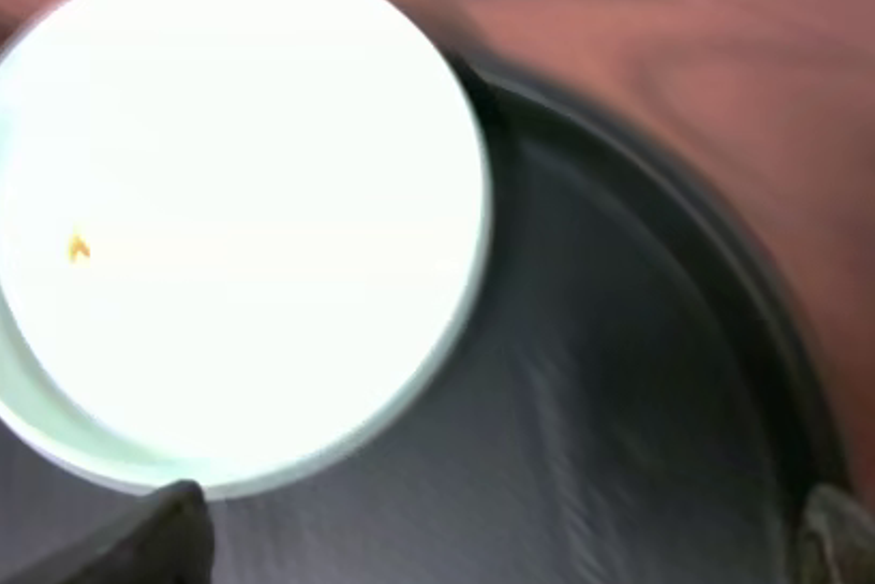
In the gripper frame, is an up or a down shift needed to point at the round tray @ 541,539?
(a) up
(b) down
b
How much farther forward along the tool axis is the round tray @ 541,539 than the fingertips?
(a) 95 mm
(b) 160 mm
a
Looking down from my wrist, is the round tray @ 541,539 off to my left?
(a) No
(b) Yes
a
